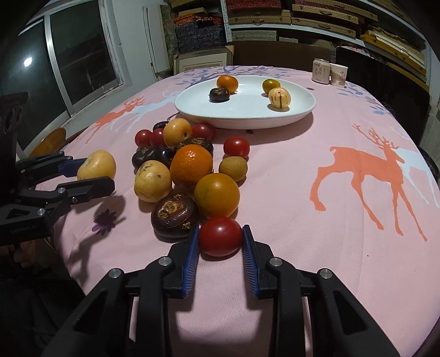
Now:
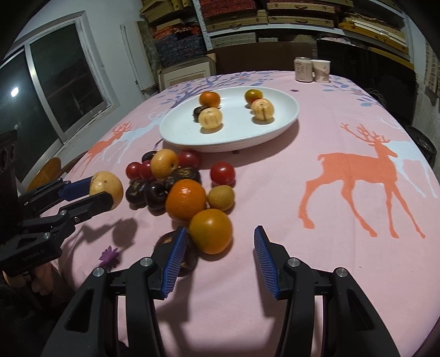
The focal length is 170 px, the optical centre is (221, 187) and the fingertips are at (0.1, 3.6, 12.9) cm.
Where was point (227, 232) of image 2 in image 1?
[234, 198]
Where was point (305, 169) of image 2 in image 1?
[317, 156]
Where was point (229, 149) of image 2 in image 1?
[244, 127]
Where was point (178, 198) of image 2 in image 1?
[180, 159]
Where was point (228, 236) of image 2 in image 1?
[235, 203]
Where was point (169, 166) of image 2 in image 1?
[182, 134]
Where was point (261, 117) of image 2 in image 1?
[278, 104]
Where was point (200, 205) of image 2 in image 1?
[207, 169]
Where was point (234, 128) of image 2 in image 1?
[251, 109]
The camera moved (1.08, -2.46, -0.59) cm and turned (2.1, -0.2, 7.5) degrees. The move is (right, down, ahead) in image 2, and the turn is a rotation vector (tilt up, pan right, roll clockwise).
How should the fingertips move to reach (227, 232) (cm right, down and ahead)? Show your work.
Same point in image 1: (234, 198)
Lens distortion: small
Without the rotation = (234, 198) rotated by (-2.1, 0.2, -7.5) degrees = (236, 202)
Shift in y = 202 − 232 = -30 px
Pixels from centre = 202 − 187 = 15 px
Depth = (focal length × move down − pixels from centre × move ahead) / shift = (170 × (-2.46) − 15 × (-0.59)) / (-30) = (-418.2 − (-8.85)) / (-30) = -409.35 / (-30) = 13.6 cm
Right of the camera = (x − centre x) × depth / focal length = (227 − 221) × 13.6 / 170 = 0.5 cm
Down from the camera = (y − centre y) × depth / focal length = (232 − 187) × 13.6 / 170 = 3.6 cm
From the fingertips = (right, down, depth) − fingertips = (0.5, 3.6, 13.6) − (0.1, 3.6, 12.9) = (0.4, 0.0, 0.7) cm
Is that point where the fingertips would close? maybe
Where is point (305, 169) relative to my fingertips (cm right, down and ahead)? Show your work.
Same point in image 1: (317, 156)
Lens distortion: too large to triangulate
Estimated depth ≈ 19.2 cm
Right of the camera ≈ 10.4 cm
Down from the camera ≈ -2.3 cm
From the fingertips = (right, down, depth) − fingertips = (10.4, -2.3, 19.2) − (0.1, 3.6, 12.9) = (10.3, -5.9, 6.3) cm
Is that point where the fingertips would close? no
